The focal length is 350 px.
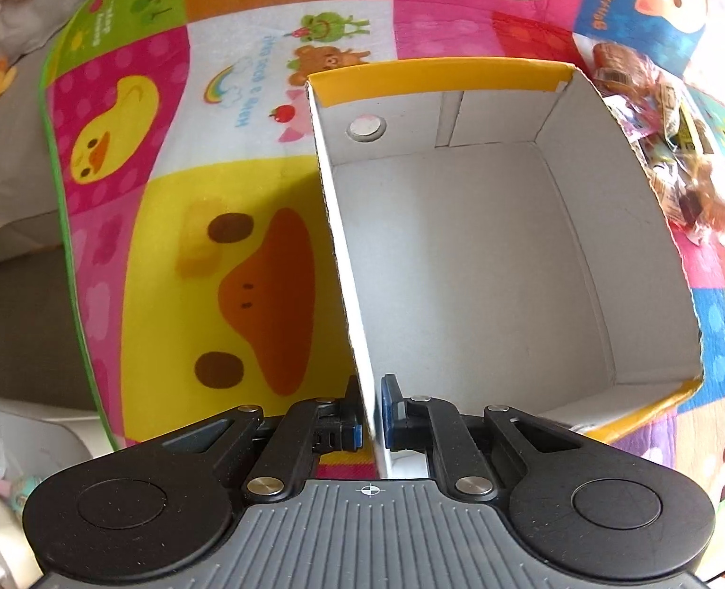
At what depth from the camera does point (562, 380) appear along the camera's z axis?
0.599 ft

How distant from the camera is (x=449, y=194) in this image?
20.3 cm

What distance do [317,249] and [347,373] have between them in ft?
0.241

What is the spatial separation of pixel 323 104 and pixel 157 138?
0.187 meters

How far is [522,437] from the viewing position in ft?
0.236

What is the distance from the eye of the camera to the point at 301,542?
0.149 ft

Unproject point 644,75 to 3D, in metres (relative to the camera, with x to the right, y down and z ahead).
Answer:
(0.264, -0.209, 0.208)

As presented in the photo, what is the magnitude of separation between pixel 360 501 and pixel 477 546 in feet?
0.072

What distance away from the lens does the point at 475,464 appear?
0.064 meters

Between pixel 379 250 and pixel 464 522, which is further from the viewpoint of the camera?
pixel 379 250

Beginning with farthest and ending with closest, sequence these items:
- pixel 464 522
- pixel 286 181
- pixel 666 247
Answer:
pixel 286 181 > pixel 666 247 > pixel 464 522

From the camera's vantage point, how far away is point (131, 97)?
270mm

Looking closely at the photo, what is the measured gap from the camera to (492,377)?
188mm

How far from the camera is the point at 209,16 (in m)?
0.241

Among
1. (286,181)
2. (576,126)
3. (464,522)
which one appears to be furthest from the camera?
(286,181)

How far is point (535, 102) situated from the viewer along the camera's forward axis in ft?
0.558

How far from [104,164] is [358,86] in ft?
0.882

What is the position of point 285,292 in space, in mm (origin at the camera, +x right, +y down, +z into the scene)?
(-44, -1, 201)

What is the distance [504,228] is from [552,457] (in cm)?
16.1

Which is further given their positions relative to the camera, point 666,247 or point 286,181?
point 286,181

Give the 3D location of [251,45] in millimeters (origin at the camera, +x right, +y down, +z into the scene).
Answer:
(-107, -235, 267)

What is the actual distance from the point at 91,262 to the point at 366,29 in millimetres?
314

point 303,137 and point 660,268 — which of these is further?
point 303,137
